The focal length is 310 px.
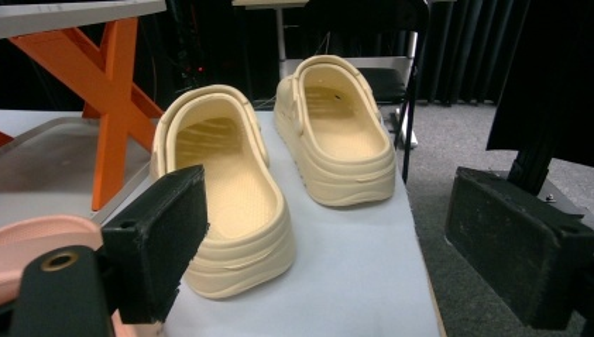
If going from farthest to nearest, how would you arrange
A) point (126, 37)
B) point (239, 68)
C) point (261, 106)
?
point (261, 106) → point (239, 68) → point (126, 37)

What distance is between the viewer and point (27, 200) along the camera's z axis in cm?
31.9

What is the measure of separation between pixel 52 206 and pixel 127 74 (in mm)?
156

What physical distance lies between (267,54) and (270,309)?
1820mm

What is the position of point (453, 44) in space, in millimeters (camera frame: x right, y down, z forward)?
(979, -777, 1911)

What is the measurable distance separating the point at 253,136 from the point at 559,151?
4.416 feet

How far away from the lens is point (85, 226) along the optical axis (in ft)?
0.748

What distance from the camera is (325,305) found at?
0.675ft

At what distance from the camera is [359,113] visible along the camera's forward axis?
36.6 cm

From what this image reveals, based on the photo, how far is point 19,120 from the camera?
52.2cm

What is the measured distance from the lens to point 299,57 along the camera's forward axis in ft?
6.276

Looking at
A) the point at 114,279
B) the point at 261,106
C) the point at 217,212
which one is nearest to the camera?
the point at 114,279

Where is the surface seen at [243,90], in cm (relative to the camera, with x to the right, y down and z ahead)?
(-32.0, -46.3, 183.0)

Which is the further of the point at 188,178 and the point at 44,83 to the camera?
the point at 44,83

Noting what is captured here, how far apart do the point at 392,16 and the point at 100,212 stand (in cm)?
112.7

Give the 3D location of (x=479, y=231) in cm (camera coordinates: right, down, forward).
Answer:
(4.9, 1.7, 8.2)

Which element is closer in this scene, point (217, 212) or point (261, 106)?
point (217, 212)

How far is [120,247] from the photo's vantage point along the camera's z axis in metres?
0.063

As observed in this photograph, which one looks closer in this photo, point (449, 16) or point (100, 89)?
point (100, 89)

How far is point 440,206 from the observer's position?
123.4cm

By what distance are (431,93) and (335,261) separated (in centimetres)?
212.9

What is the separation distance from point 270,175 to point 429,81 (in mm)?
2107

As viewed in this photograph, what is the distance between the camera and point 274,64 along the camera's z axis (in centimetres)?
187.9
